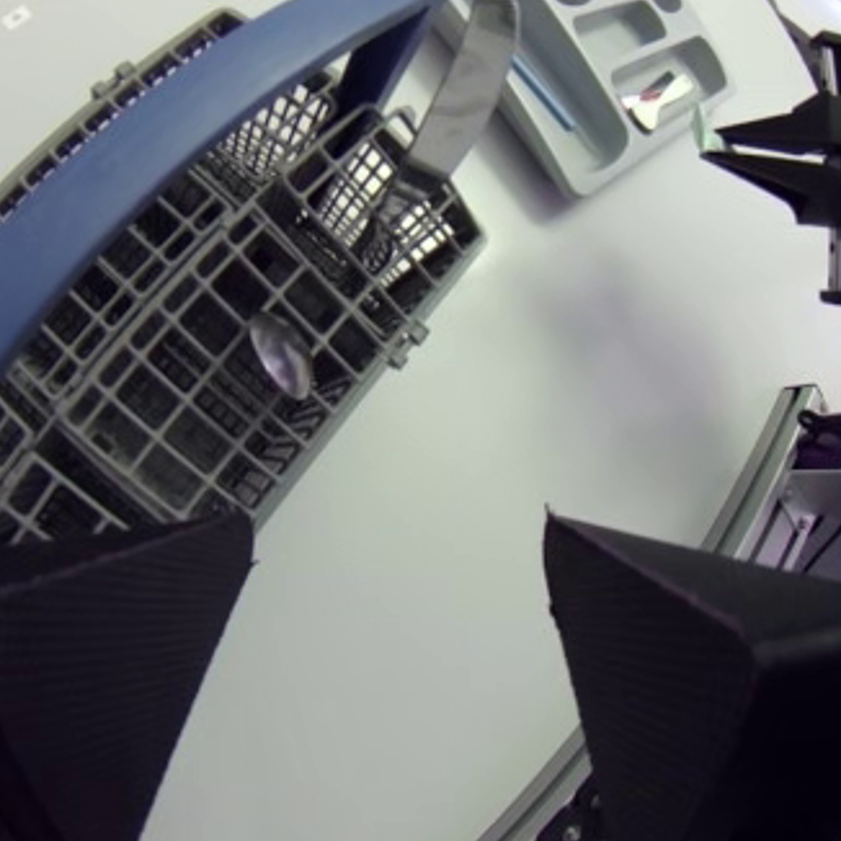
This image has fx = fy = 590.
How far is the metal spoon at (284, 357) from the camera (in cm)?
17.6
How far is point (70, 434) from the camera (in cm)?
15.3
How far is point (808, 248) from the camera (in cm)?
52.7
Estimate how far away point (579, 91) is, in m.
0.39
